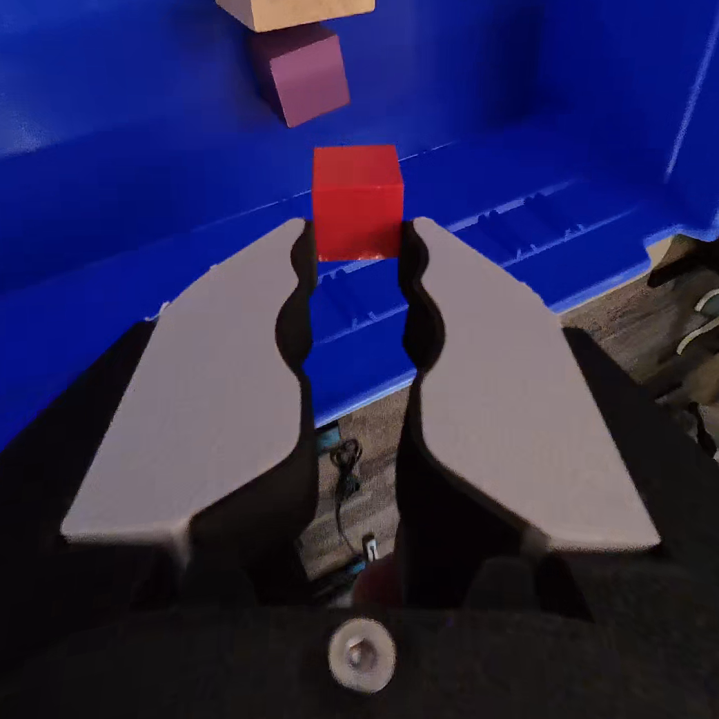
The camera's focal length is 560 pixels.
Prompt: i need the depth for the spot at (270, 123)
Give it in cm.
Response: 20.5 centimetres

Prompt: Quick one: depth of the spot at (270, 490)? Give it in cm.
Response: 7.2 centimetres

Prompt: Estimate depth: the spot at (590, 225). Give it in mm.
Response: 216 millimetres

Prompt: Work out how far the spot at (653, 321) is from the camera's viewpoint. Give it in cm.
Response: 227.3 centimetres

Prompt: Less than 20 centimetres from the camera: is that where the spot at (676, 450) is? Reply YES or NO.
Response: YES

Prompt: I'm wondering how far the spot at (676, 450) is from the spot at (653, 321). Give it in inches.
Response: 98.0 inches

